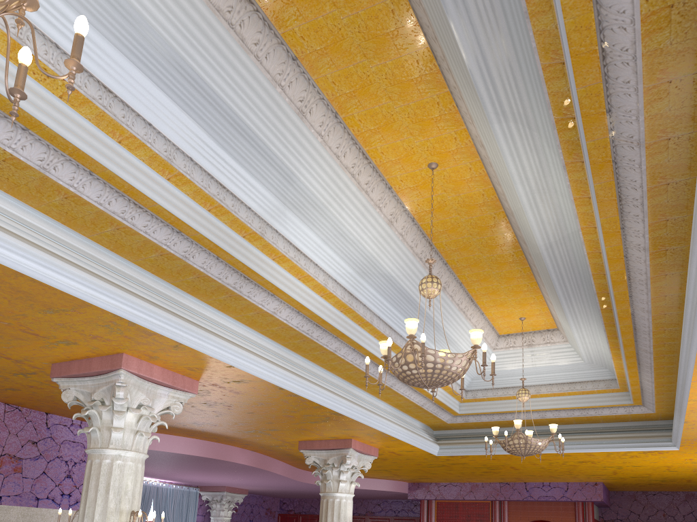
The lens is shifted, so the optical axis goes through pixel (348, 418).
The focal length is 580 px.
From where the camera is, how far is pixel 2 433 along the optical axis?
8.07 metres

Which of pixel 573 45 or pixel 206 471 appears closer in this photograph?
pixel 573 45

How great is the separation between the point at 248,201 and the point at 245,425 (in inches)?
182

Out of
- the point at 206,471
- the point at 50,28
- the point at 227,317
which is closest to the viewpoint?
the point at 50,28

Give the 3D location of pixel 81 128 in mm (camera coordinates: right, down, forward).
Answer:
(-1653, -1794, 3608)

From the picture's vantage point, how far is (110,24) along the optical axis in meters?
3.35

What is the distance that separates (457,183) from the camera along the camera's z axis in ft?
18.0

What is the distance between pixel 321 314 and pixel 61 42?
10.9 feet

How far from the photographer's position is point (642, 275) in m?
4.75

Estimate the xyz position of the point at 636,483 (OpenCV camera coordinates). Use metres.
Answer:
(6.90, 1.58, 13.95)

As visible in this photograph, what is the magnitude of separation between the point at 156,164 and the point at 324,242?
1948mm

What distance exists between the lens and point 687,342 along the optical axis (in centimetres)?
477

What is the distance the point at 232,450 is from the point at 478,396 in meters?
4.67

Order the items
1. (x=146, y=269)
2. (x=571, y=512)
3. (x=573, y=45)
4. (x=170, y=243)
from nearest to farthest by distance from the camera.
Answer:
(x=573, y=45) < (x=170, y=243) < (x=146, y=269) < (x=571, y=512)

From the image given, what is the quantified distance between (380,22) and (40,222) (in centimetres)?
274

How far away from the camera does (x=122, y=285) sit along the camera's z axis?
4641 millimetres

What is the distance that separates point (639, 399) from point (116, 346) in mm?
7467

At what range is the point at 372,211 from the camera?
5.59 m

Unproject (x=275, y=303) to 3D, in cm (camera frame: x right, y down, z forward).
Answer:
(-72, -113, 577)

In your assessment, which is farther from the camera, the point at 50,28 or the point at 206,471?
the point at 206,471

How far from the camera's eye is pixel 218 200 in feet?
14.8

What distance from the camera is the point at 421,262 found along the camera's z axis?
6.66 metres

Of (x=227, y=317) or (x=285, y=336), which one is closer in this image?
(x=227, y=317)
